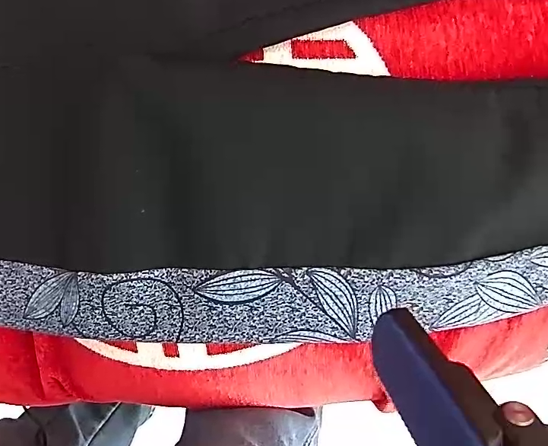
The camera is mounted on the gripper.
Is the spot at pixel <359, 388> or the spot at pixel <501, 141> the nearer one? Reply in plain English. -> Depth-wise, of the spot at pixel <359, 388> and the spot at pixel <501, 141>, the nearer is the spot at pixel <501, 141>.
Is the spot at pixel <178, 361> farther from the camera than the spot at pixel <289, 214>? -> Yes.
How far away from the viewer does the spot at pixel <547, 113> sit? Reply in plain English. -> The spot at pixel <547, 113> appears at a camera distance of 253 millimeters.
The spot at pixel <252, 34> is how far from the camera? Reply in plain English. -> The spot at pixel <252, 34> appears at a camera distance of 262 millimeters.
